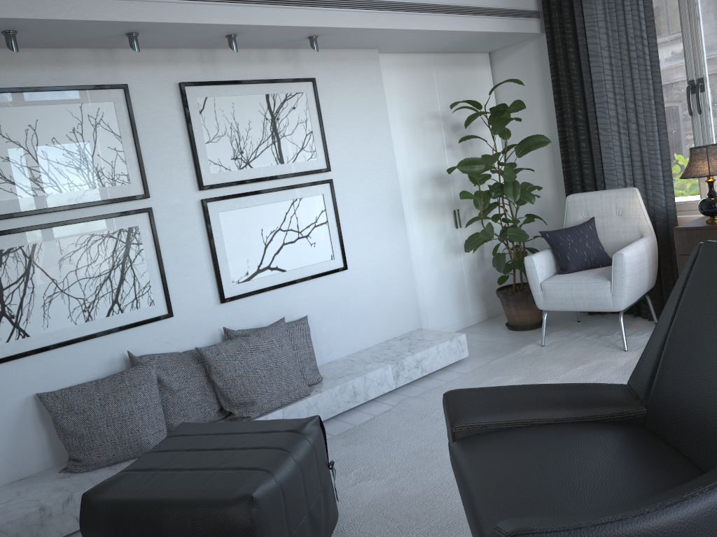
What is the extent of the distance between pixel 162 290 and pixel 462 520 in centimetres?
168

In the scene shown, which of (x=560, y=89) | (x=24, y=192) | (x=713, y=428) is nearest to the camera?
(x=713, y=428)

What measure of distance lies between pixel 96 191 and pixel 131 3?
805 millimetres

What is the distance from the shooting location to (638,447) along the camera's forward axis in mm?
1531

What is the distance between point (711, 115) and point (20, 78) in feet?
11.4

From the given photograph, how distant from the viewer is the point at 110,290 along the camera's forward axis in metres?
2.74

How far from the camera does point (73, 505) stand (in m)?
2.29

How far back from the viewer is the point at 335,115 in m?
3.54

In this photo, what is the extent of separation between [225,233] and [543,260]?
1.82m

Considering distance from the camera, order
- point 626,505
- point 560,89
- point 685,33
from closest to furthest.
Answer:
point 626,505, point 685,33, point 560,89

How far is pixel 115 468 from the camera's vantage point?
2.46m

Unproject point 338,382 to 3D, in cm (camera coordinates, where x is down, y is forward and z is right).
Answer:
(69, 309, -10)

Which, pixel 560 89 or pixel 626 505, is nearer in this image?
pixel 626 505

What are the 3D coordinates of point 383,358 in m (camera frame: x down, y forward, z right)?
(0.62, 3.37, 0.14)

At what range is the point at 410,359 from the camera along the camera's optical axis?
3324 mm

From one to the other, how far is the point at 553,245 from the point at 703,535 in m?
2.64

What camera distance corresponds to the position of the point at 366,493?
223 centimetres

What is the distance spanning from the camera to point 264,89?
10.6 feet

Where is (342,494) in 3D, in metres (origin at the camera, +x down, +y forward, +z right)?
(0.91, 2.26, -0.06)

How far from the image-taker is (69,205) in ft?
8.68

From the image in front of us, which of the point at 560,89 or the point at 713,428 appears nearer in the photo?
the point at 713,428

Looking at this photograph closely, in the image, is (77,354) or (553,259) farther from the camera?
(553,259)

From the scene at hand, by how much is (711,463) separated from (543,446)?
38cm
